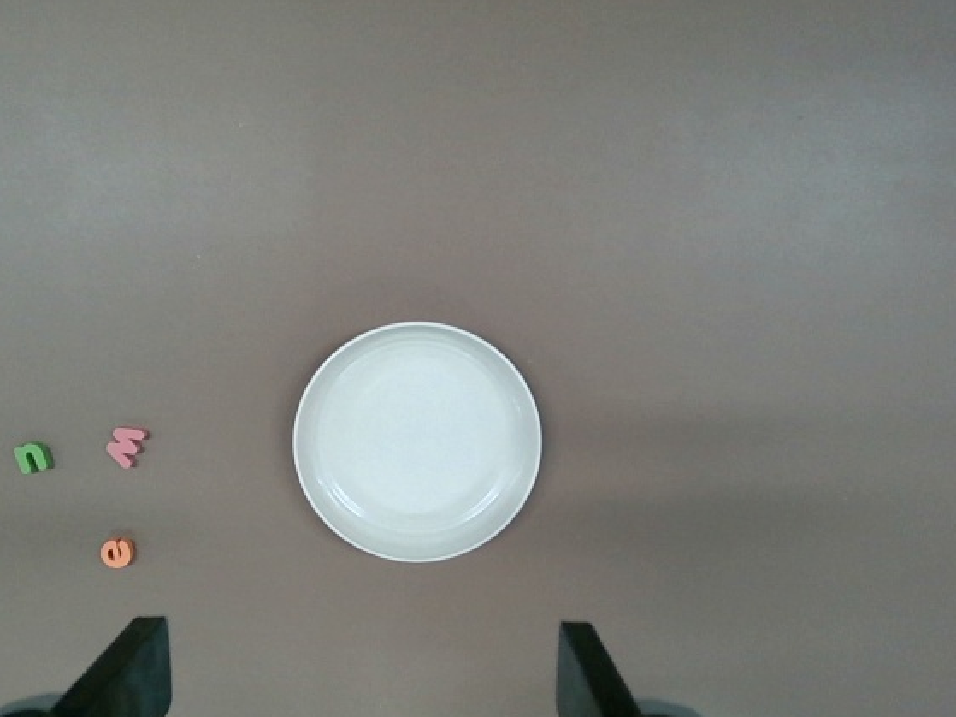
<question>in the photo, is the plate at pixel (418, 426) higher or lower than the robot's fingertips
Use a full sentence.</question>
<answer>The plate at pixel (418, 426) is higher in the photo.</answer>
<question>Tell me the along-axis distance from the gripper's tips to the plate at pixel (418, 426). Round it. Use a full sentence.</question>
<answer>The remaining forward travel before the fingers are even with the plate is 39 centimeters.</answer>
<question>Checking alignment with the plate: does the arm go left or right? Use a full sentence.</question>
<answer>Relative to the end effector, the plate falls on the right.</answer>
